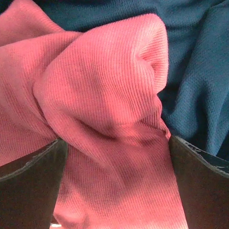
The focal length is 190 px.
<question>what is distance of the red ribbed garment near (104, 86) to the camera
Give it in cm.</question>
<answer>11.6cm</answer>
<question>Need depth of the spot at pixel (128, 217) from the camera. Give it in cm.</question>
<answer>13.0cm</answer>
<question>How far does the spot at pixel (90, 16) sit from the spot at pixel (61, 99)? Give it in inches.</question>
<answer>2.3in</answer>
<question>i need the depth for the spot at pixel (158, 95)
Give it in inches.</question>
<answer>5.6in</answer>
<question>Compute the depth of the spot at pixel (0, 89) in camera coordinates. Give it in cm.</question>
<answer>13.3cm</answer>
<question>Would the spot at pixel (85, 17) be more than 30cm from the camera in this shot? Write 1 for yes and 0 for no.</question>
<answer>0</answer>
